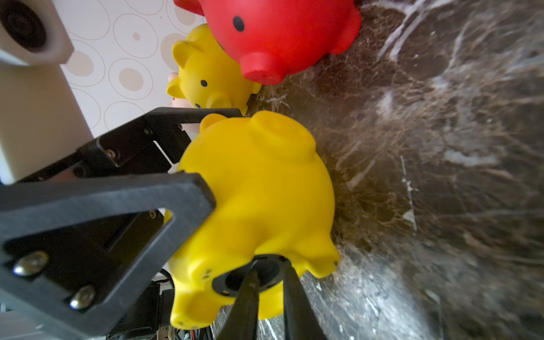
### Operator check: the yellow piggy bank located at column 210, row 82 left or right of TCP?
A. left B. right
A.

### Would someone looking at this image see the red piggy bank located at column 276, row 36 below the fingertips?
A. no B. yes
A.

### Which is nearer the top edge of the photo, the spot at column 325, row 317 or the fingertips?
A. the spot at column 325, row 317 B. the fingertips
B.

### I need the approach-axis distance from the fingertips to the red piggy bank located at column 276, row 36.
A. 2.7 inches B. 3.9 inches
A.

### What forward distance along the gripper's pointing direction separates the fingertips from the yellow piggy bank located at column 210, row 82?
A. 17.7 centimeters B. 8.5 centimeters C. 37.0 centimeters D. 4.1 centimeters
A.

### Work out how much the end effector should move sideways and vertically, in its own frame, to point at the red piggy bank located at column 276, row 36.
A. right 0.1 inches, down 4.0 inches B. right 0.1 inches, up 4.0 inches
B.

